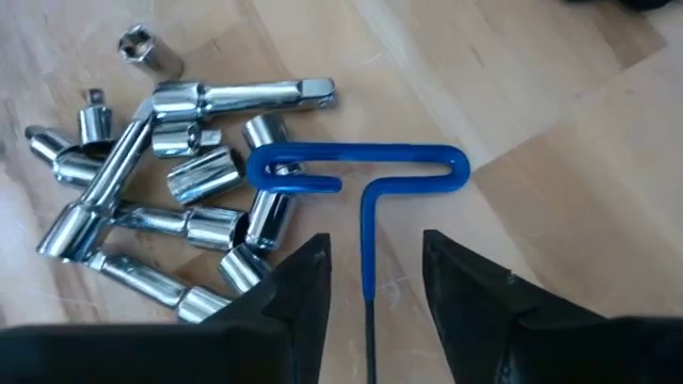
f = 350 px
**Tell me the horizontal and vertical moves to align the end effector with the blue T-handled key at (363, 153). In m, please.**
Left by 0.003 m and up by 0.026 m.

